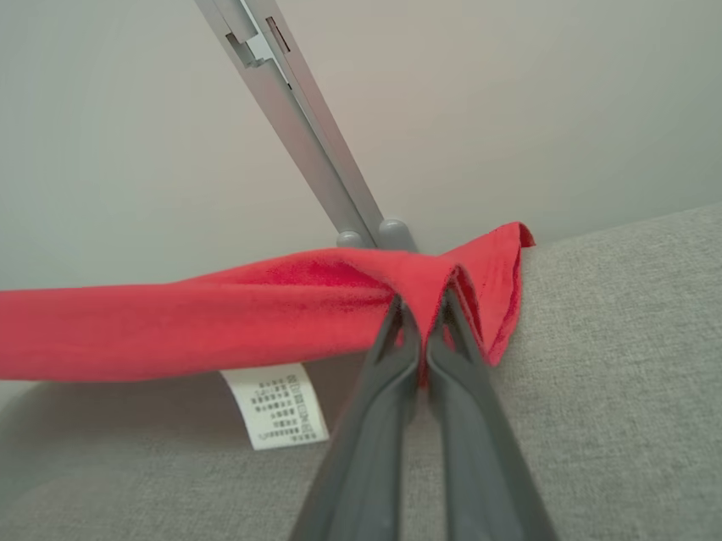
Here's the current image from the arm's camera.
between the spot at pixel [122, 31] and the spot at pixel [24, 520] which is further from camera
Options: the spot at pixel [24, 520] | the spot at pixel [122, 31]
the spot at pixel [122, 31]
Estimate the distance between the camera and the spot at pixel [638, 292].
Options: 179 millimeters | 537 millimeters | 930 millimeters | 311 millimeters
179 millimeters
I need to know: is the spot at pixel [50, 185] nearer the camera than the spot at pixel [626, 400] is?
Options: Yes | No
No
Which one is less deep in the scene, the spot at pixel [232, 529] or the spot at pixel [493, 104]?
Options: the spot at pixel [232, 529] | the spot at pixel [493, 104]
the spot at pixel [232, 529]
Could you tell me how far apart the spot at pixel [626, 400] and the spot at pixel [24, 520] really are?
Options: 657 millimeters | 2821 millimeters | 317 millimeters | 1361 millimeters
317 millimeters
